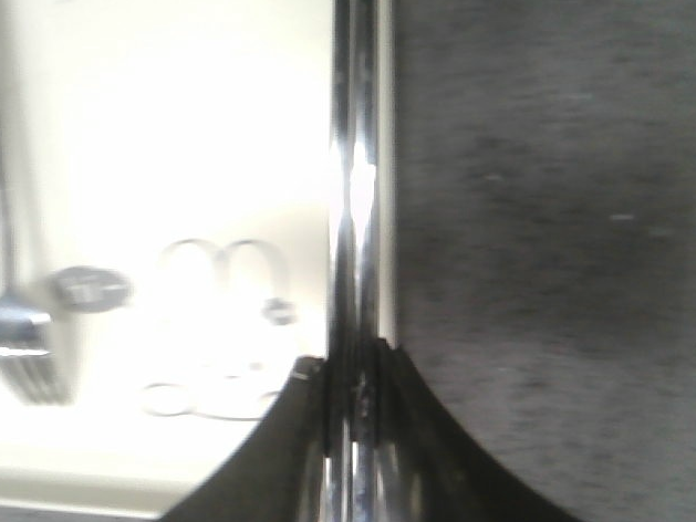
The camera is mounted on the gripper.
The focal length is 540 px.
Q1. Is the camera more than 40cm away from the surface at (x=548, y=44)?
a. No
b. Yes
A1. a

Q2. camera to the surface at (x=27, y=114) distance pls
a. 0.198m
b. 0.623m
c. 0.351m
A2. a

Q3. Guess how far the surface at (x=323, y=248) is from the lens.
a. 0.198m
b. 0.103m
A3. a

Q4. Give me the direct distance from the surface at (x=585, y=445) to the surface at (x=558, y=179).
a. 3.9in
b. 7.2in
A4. a

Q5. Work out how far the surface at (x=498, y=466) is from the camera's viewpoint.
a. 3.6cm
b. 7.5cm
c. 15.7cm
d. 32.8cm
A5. b

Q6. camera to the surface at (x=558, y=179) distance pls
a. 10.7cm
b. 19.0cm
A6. b

